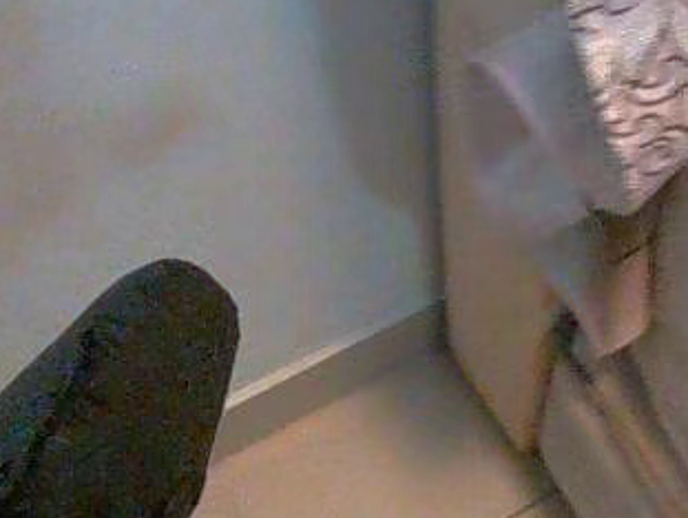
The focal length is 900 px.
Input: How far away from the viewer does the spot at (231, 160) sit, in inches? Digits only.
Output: 22.1
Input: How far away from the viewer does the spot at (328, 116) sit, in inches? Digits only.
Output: 22.3
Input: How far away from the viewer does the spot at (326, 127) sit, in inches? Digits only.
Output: 22.6
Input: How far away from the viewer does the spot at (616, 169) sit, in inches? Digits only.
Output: 11.6
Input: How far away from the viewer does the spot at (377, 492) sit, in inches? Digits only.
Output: 33.0
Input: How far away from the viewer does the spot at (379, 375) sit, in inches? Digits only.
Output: 34.6
